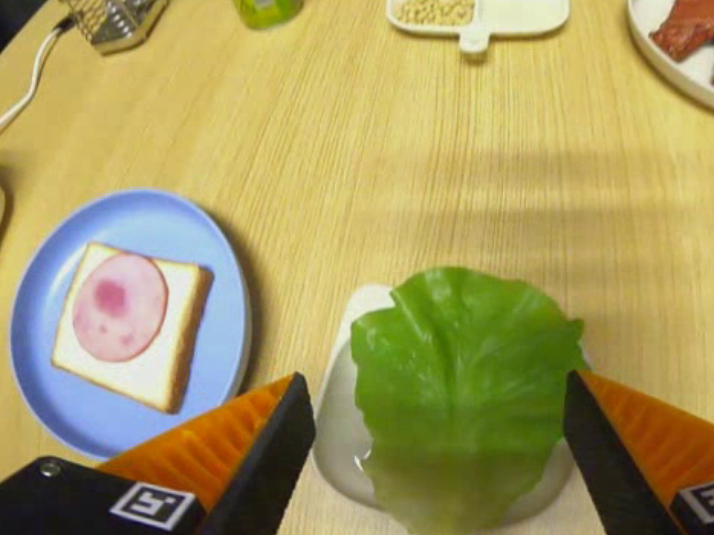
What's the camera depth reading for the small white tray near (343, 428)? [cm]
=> 25.7
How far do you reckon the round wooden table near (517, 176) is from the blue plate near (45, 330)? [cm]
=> 35.5
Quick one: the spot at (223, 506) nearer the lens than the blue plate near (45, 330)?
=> Yes
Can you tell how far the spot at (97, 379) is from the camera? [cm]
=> 27.8
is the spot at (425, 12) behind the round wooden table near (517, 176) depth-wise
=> Yes
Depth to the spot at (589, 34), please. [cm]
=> 32.0
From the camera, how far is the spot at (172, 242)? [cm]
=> 32.5
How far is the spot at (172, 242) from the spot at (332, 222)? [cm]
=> 11.2
